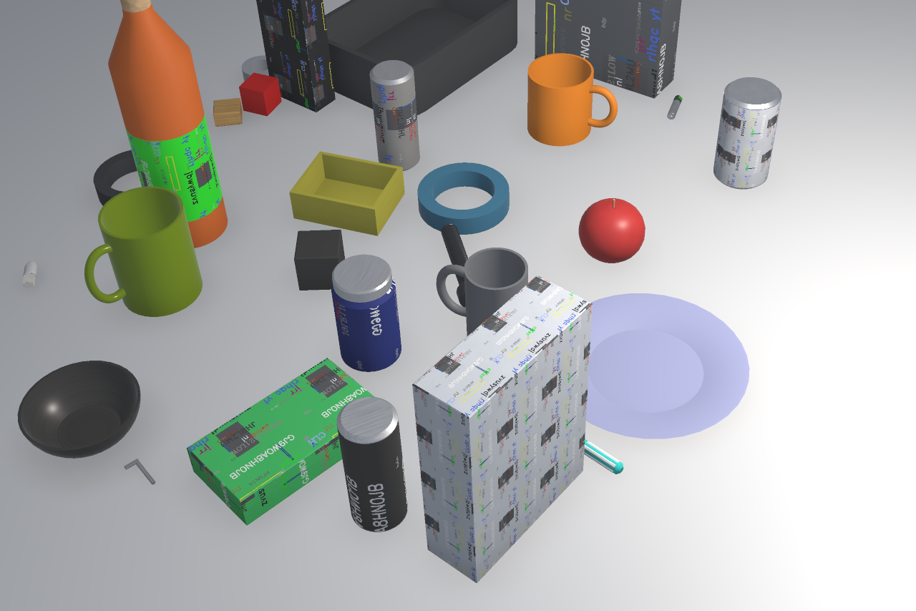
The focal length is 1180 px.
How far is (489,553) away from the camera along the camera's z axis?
3.403 ft

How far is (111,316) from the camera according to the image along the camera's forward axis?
131.4 centimetres

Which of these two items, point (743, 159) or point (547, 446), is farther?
point (743, 159)

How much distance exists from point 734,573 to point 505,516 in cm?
20.9

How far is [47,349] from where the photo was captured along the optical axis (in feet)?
4.200

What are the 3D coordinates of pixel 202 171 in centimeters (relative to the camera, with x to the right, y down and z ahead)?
(-29.0, -15.2, 133.9)

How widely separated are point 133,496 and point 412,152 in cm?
56.9

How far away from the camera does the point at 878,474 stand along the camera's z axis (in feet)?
3.659

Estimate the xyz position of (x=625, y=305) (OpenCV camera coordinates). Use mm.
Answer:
(181, 0, 1278)

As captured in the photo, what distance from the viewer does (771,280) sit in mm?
1318

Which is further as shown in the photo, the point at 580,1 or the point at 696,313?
the point at 580,1

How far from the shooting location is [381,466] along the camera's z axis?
1021 mm

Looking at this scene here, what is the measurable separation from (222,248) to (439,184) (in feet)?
0.889

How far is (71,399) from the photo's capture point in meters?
1.209

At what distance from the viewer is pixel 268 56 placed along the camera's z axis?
1588 mm

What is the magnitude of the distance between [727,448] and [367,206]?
0.503 meters

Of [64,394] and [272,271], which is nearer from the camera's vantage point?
[64,394]
